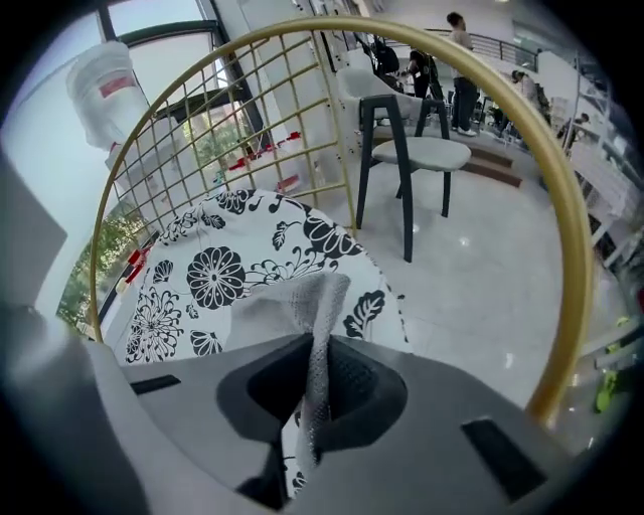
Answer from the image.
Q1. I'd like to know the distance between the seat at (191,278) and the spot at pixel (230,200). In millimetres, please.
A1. Close to 127 millimetres.

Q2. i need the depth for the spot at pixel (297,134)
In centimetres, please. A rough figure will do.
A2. 101 centimetres or so.

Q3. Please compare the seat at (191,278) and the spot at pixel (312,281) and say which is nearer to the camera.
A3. Should be the spot at pixel (312,281).

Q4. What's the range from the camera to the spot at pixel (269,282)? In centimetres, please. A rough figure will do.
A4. About 15 centimetres.

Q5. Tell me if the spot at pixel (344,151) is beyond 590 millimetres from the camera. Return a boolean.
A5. True

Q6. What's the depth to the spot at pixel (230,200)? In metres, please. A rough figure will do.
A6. 0.16 metres.

